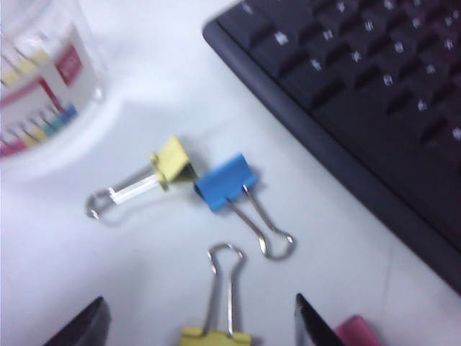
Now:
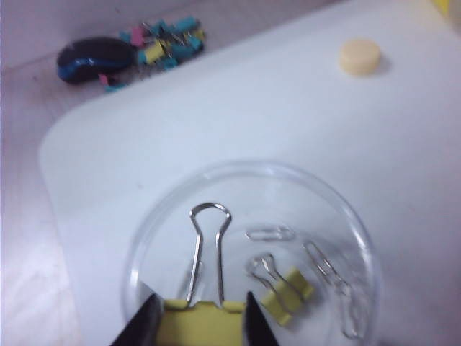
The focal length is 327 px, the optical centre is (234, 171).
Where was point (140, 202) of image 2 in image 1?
out of view
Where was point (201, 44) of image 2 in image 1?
out of view
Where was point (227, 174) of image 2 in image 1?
out of view
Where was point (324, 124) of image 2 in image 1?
out of view
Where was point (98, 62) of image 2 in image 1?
out of view
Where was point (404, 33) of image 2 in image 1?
out of view
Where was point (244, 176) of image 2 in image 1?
out of view
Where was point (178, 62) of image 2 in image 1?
out of view
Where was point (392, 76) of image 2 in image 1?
out of view
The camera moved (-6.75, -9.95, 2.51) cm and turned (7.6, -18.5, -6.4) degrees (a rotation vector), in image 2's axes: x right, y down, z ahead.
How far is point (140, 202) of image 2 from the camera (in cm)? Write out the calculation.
In image 1: out of view, so can't triangulate
Estimated depth ≈ 23.5 cm
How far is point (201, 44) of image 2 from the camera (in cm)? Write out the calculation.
In image 1: out of view, so can't triangulate
Estimated depth ≈ 42.4 cm
